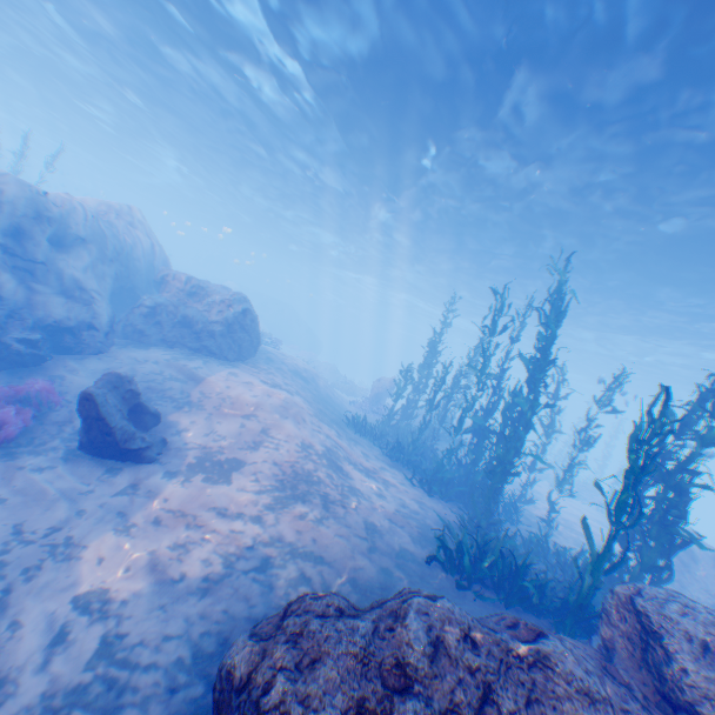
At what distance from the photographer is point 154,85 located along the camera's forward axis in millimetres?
20946

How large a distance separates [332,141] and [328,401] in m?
13.3

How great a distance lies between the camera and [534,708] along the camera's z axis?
11.8 feet

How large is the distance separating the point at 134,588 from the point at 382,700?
4.15m

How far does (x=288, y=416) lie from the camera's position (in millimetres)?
11068

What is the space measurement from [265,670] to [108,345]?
12.5 metres

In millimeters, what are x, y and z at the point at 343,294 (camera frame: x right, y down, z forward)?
(-2356, -11031, 65292)

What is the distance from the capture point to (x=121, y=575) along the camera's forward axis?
562cm

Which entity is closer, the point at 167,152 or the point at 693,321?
the point at 693,321

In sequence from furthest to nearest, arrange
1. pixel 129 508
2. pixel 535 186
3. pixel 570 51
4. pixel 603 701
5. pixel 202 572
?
pixel 535 186 > pixel 570 51 > pixel 129 508 > pixel 202 572 > pixel 603 701

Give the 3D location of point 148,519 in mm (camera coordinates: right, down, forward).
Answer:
(-3651, 2819, 6640)

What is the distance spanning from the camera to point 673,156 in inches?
460

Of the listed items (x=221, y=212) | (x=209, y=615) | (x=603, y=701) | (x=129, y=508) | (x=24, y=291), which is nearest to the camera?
(x=603, y=701)

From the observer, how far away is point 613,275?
20.4 m

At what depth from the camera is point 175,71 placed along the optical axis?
734 inches

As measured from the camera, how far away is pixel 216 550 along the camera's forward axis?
624 centimetres

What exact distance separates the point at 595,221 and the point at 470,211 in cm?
596

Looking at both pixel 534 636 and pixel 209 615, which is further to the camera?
pixel 209 615

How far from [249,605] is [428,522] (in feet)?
16.6

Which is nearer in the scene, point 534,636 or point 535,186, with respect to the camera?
point 534,636

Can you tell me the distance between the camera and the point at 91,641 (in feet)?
15.7

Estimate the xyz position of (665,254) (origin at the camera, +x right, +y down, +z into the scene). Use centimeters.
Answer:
(1371, -461, 1669)

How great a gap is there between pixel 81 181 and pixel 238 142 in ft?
197
